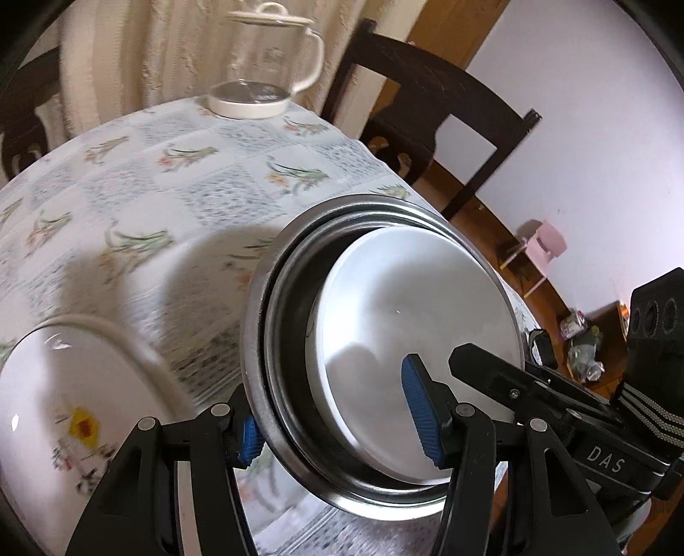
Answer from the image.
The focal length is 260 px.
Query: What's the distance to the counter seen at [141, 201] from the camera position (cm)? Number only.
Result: 20.1
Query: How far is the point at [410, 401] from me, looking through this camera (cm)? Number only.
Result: 9.7
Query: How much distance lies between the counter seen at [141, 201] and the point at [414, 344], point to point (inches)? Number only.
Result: 11.1
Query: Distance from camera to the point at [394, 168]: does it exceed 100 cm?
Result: No
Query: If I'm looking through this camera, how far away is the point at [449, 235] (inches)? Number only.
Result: 6.2
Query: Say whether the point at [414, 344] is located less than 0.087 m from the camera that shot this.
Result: No
